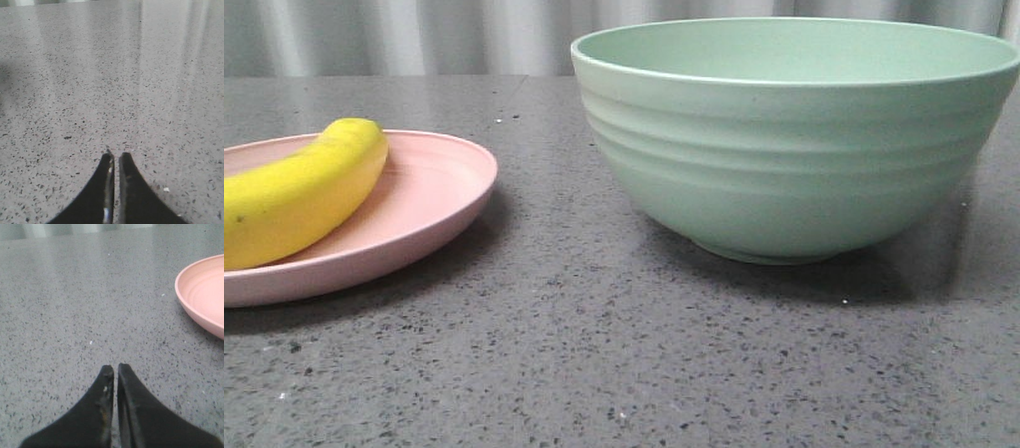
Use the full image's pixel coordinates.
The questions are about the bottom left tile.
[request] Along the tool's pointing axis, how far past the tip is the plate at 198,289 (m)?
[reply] about 0.171 m
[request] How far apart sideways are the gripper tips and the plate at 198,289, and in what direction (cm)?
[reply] right 10.1 cm
